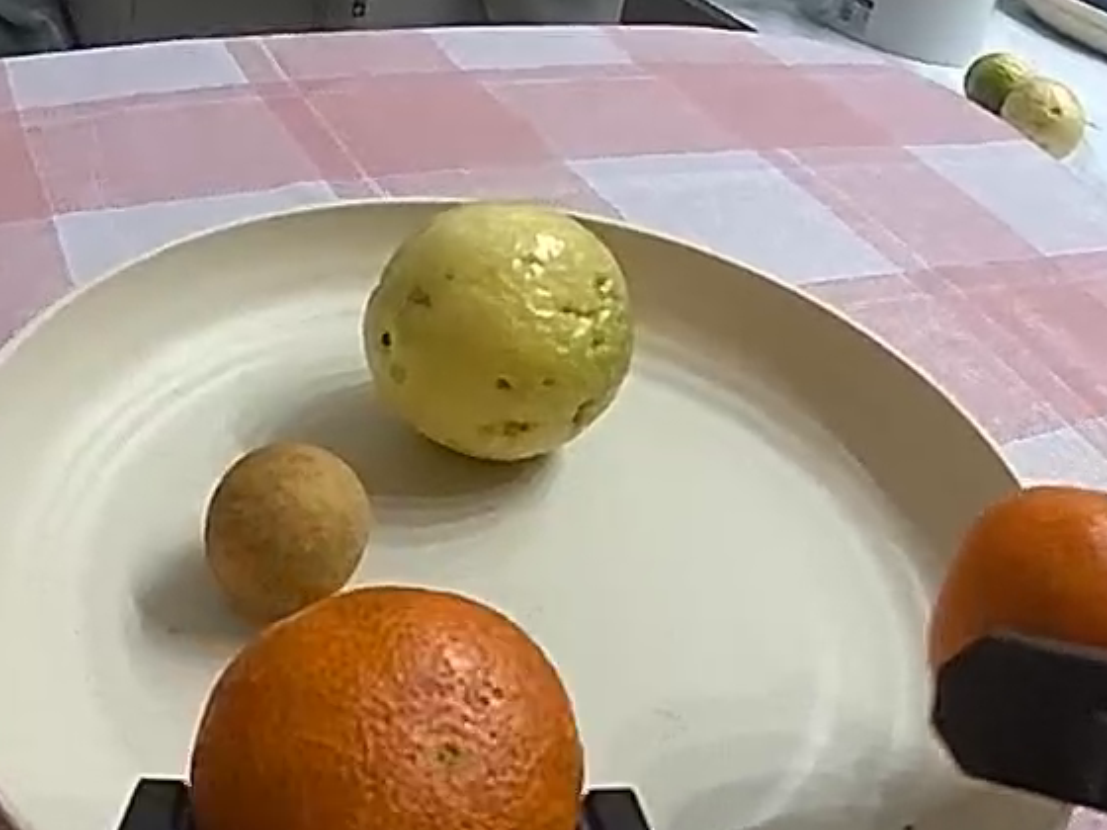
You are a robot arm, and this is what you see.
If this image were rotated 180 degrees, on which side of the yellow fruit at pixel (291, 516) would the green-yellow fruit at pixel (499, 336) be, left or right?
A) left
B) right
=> A
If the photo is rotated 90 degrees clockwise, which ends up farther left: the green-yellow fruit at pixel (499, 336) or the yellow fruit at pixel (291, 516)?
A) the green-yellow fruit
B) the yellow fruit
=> B
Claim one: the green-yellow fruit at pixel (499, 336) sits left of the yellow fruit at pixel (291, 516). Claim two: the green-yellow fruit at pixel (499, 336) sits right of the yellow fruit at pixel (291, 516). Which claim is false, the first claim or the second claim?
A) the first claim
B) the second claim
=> A
